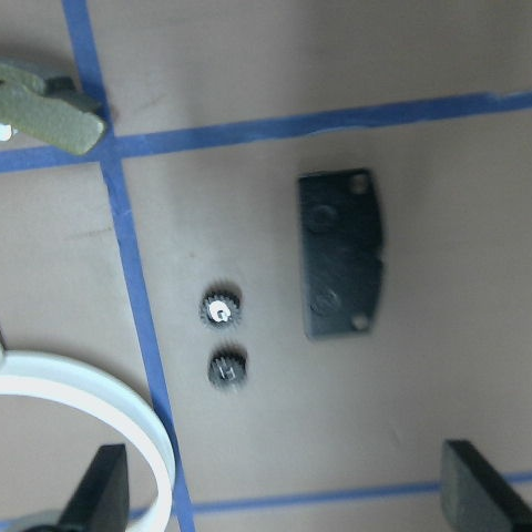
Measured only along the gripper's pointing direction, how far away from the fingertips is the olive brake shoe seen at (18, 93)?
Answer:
It's 5.5 centimeters.
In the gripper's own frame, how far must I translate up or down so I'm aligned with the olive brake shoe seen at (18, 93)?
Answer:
The gripper should go 12.0 centimeters up.
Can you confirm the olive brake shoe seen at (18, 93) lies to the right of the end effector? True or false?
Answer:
false
